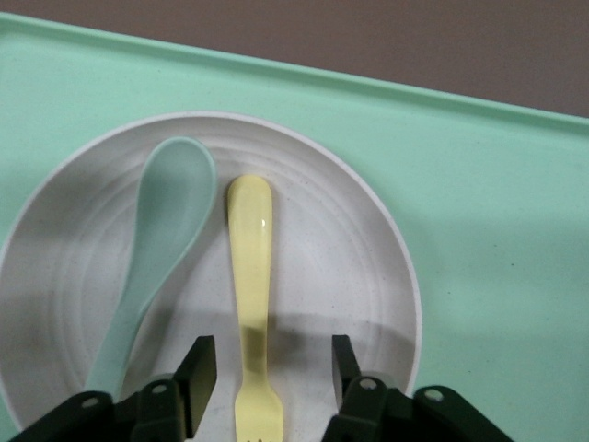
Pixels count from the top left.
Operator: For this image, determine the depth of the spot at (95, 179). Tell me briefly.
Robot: Looks like 0.167 metres.
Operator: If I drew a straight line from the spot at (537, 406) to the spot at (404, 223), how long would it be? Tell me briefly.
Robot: I'd say 0.124 metres.
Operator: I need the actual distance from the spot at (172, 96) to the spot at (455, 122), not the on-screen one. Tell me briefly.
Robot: Close to 0.147 metres.
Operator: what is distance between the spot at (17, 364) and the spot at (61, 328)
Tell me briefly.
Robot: I'd say 0.022 metres.
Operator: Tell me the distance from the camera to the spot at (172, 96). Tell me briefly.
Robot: Roughly 0.183 metres.
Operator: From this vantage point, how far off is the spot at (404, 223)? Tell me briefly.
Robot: I'd estimate 0.186 metres.
